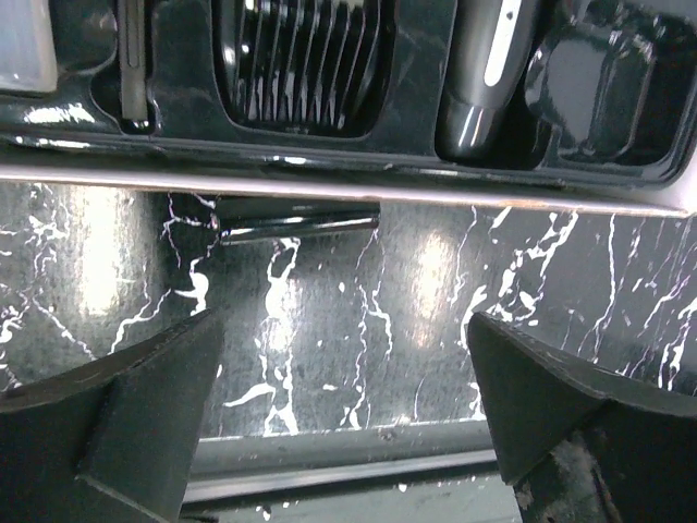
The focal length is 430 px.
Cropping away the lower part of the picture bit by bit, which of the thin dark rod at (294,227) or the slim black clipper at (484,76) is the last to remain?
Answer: the slim black clipper
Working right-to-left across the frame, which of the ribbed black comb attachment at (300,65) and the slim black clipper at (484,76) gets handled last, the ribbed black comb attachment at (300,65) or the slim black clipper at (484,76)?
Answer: the ribbed black comb attachment
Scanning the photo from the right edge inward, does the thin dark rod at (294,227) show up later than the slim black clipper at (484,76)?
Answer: yes
